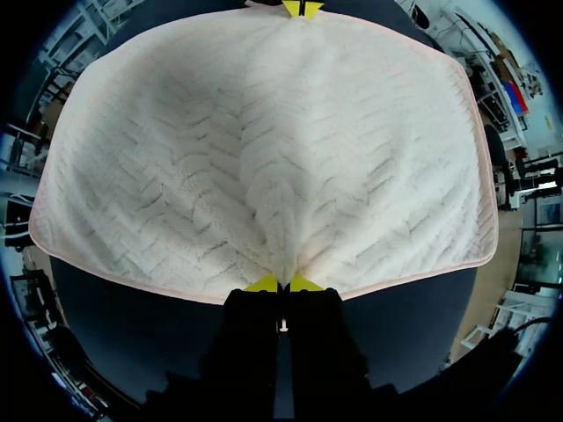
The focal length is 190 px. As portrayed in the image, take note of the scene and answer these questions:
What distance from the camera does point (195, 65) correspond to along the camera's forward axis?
132mm

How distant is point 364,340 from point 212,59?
31.7 cm

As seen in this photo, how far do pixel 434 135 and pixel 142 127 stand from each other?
305 mm

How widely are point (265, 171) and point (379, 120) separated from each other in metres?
0.117

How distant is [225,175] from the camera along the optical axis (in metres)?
0.128

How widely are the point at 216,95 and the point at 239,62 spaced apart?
0.153 feet

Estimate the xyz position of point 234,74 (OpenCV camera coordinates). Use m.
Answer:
(-0.048, -0.127, 0.135)

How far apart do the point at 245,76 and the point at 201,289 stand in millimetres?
184

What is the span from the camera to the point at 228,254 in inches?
4.79

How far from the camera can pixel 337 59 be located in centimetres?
14.4

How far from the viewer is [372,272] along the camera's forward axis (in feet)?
0.424

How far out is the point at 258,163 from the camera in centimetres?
13.0

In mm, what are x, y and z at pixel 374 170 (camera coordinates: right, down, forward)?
(72, -32, 137)

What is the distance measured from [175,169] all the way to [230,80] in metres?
0.094

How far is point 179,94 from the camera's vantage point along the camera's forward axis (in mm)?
130

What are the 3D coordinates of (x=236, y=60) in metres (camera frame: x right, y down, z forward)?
(-0.050, -0.150, 0.136)

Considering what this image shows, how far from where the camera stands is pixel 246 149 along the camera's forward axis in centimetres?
13.1

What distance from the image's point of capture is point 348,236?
0.423 ft
